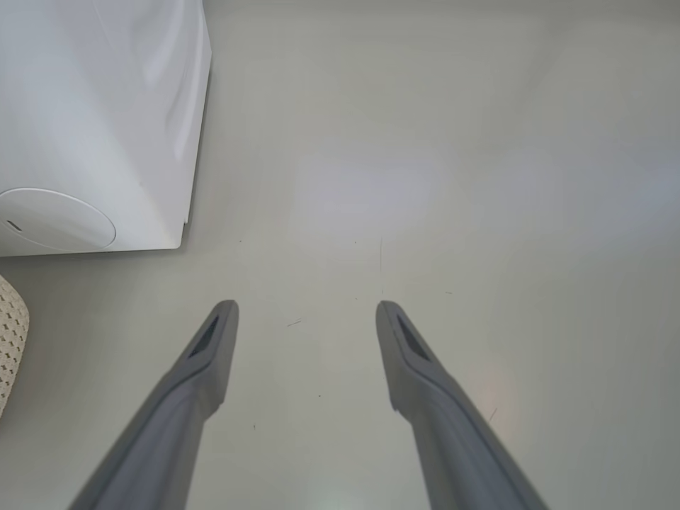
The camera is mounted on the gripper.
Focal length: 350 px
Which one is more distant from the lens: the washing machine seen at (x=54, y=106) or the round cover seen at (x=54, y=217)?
the round cover
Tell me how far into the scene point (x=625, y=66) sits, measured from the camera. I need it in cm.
about 67.2 cm
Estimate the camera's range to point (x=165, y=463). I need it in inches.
about 2.2 in
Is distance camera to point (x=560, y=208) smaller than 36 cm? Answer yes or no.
no
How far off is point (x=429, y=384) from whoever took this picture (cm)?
about 8.2 cm
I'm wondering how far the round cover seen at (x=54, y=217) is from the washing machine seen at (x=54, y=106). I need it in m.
about 0.141 m
